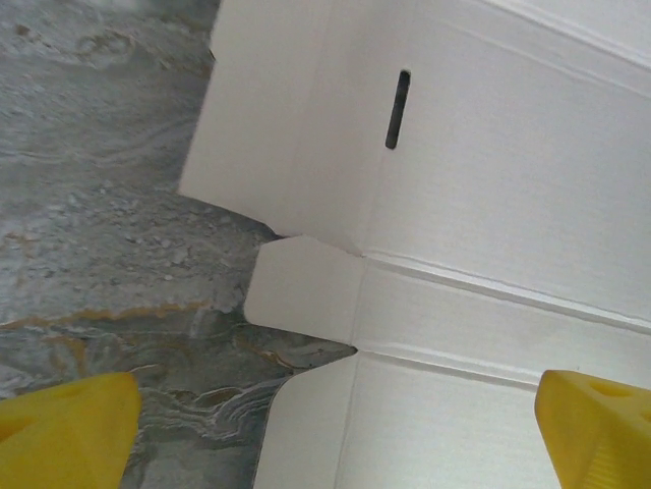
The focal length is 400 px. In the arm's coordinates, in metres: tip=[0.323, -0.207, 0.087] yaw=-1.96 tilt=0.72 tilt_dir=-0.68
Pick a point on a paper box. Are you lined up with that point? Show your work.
Paper box: at (469, 247)
Where the gripper would land if lowered straight down: (293, 372)
Offset right in the image ≈ 0.082 m
Offset up in the image ≈ 0.055 m
Image right, in the arm's axes = (cos(yaw), sin(yaw)) = (cos(-1.96), sin(-1.96)) = (-0.379, -0.925)
Image up, in the arm's axes = (-sin(yaw), cos(yaw)) = (0.925, -0.379)
Move = offset right × image right + offset up × image up = 0.082 × (-0.379, -0.925) + 0.055 × (0.925, -0.379) = (0.020, -0.097) m
New position = tip + move = (0.323, -0.207) + (0.020, -0.097) = (0.343, -0.304) m
Distance to move = √(0.020² + (-0.097)²) = 0.099 m
Lined up (within 0.02 m)? 0.099 ≥ 0.02, so no
